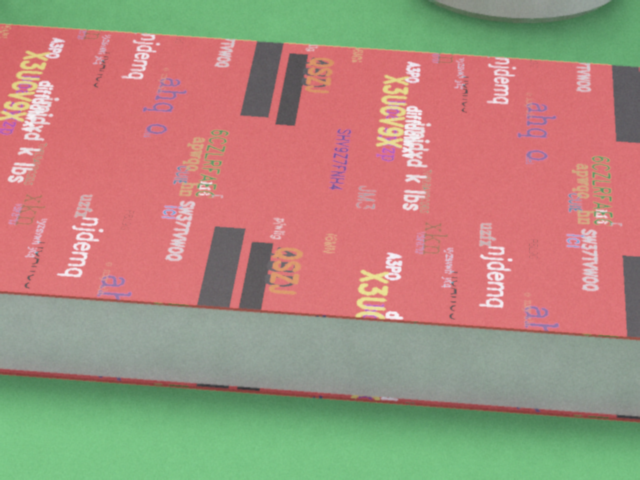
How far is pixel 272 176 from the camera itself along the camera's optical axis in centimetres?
69.1

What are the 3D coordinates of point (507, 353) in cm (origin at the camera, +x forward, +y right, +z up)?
(63.3, 5.1, -3.1)

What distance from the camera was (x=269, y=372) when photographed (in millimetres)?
643

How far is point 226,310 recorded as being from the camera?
0.633 m

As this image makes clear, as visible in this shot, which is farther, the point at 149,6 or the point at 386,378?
the point at 149,6

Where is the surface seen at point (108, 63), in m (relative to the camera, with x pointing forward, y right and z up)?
(0.748, -0.068, 0.057)

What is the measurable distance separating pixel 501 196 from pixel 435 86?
6.9cm

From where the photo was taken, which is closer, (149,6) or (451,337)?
(451,337)

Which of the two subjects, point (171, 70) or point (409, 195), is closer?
point (409, 195)

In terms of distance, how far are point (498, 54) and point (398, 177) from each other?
145 mm

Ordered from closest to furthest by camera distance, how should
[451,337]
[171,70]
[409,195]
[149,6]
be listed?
1. [451,337]
2. [409,195]
3. [171,70]
4. [149,6]

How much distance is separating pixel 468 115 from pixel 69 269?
150mm

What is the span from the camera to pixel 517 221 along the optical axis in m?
0.674

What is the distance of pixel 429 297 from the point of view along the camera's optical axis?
63.8 centimetres

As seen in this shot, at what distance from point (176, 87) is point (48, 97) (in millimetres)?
41

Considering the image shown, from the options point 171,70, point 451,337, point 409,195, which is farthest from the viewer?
point 171,70

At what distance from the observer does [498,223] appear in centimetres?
67.3

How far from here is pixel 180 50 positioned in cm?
75.8

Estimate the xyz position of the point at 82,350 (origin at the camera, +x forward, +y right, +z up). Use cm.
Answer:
(64.4, -6.6, -3.1)

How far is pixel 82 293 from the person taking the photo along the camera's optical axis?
2.081ft

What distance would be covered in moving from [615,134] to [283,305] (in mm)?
143

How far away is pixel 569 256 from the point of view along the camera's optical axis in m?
0.659

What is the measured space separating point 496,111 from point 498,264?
9.0 centimetres
